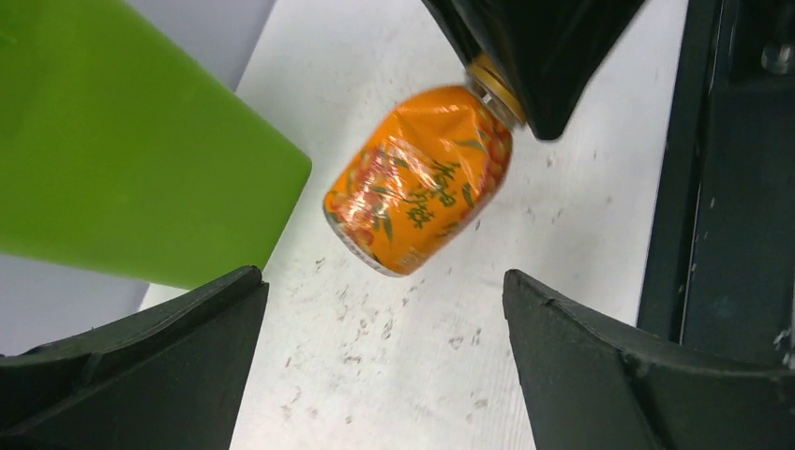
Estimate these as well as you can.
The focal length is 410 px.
The crushed orange-labelled bottle appears at a camera distance of 18.3 centimeters.
The arm's lateral step to align the jaws with the crushed orange-labelled bottle is 1.6 centimeters to the right.
